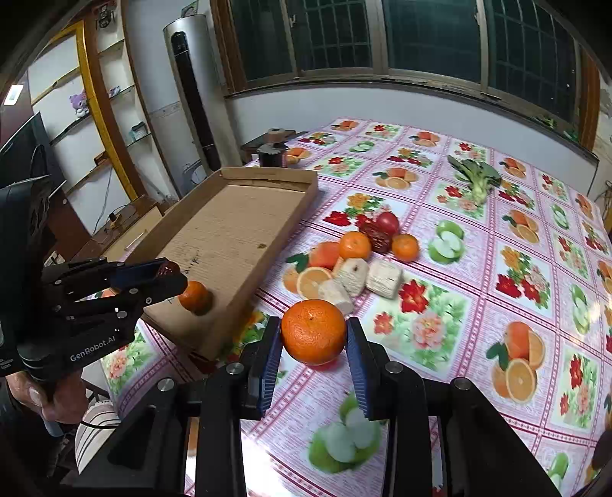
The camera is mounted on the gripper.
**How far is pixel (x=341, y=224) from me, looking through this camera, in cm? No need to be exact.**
approximately 32 centimetres

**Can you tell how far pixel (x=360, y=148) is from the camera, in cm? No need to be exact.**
approximately 50 centimetres

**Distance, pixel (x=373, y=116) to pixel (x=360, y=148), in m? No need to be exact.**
approximately 0.97 metres

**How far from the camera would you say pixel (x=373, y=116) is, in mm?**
approximately 1197 millimetres

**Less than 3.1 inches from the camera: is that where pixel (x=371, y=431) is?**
no

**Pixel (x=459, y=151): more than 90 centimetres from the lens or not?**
no

